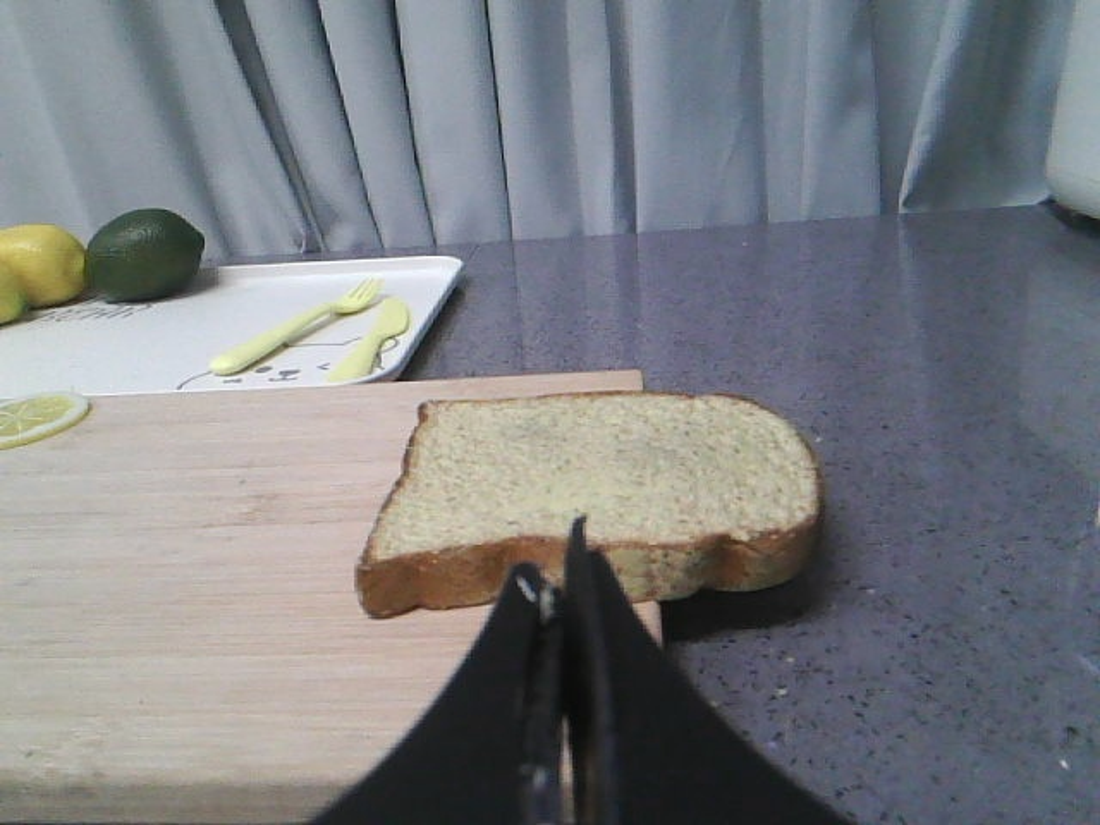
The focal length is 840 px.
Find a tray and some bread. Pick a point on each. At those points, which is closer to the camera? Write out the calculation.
Tray: at (105, 327), depth ≈ 58.9 cm
Bread: at (602, 490), depth ≈ 26.4 cm
Compare the depths: 26.4 < 58.9
Answer: bread
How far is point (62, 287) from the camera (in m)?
0.640
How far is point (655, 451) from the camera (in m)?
0.287
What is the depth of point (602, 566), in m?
0.101
